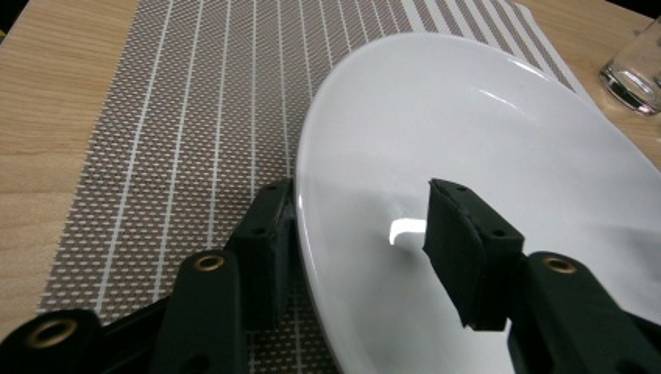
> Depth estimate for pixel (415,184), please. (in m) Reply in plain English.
Looks like 0.13 meters.
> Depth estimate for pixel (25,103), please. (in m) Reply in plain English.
Looks like 0.11 meters.
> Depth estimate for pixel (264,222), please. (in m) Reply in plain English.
Looks like 0.07 meters.
